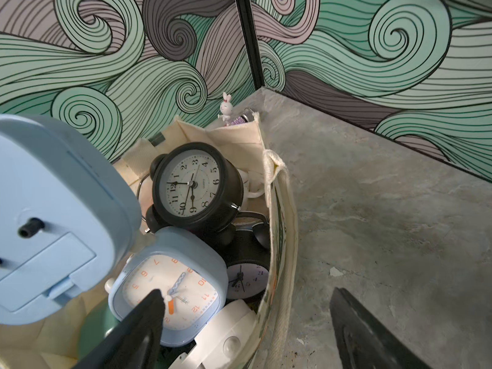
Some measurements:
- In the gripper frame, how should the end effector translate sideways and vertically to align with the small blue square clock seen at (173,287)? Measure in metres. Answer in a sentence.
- The sideways and vertical offset from the gripper's axis to the small blue square clock seen at (173,287) is 0.065 metres to the left and 0.077 metres down.
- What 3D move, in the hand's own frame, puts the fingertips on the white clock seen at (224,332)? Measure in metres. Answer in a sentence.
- In the end effector's own frame, reaching the white clock seen at (224,332) takes a move of 0.017 metres to the left, 0.092 metres down and 0.039 metres forward.
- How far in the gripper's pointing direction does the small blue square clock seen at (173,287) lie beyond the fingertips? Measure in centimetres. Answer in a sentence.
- In the pointing direction, the distance still to close between the jaws and the small blue square clock seen at (173,287) is 6.6 centimetres.
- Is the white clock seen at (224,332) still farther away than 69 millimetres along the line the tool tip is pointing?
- no
